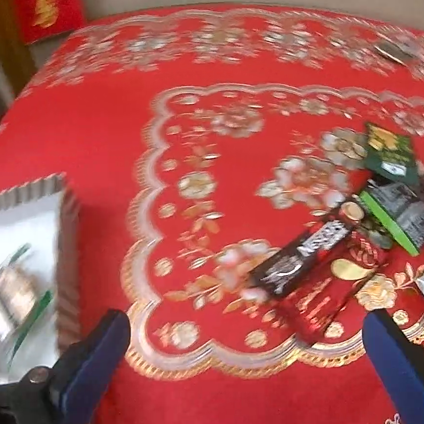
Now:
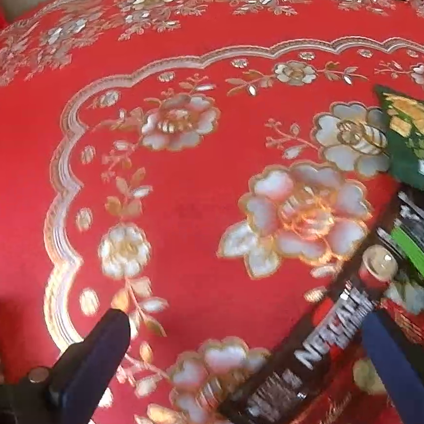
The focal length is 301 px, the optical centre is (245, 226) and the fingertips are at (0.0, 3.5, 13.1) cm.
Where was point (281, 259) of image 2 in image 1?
[294, 202]
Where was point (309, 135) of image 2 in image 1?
[317, 143]
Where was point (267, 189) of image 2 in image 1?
[288, 166]
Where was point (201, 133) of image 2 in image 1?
[251, 131]
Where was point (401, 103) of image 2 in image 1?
[379, 132]
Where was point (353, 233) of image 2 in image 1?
[338, 196]
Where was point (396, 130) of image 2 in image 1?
[372, 145]
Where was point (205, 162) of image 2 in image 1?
[253, 147]
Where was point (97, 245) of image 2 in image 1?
[178, 180]
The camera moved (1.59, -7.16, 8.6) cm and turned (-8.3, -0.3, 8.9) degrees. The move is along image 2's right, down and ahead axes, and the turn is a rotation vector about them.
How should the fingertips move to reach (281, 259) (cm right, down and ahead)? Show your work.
Match in image 1: (294, 202)
Lens distortion: small
With the camera's turn undone = (294, 202) rotated by (8.3, 0.3, -8.9) degrees = (289, 150)
Shift in y = 150 − 259 = -109 px
Pixels from centre = 150 − 226 = -76 px
Depth = (focal length × move down − pixels from centre × move ahead) / shift = (301 × (-7.16) − (-76) × 8.6) / (-109) = (-2155.16 − (-653.6)) / (-109) = -1501.56 / (-109) = 13.8 cm
Right of the camera = (x − centre x) × depth / focal length = (281 − 245) × 13.8 / 301 = 1.7 cm
Down from the camera = (y − centre y) × depth / focal length = (259 − 226) × 13.8 / 301 = 1.5 cm
From the fingertips = (right, down, depth) − fingertips = (1.7, 1.5, 13.8) − (0.0, 3.5, 13.1) = (1.7, -2.0, 0.7) cm
Between the fingers? maybe
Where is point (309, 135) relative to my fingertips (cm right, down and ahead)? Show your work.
Match in image 1: (317, 143)
Lens distortion: too large to triangulate
Depth by eye ≈ 16.3 cm
Right of the camera ≈ 3.7 cm
Down from the camera ≈ -5.2 cm
From the fingertips = (right, down, depth) − fingertips = (3.7, -5.2, 16.3) − (0.0, 3.5, 13.1) = (3.7, -8.7, 3.2) cm
Between the fingers? no
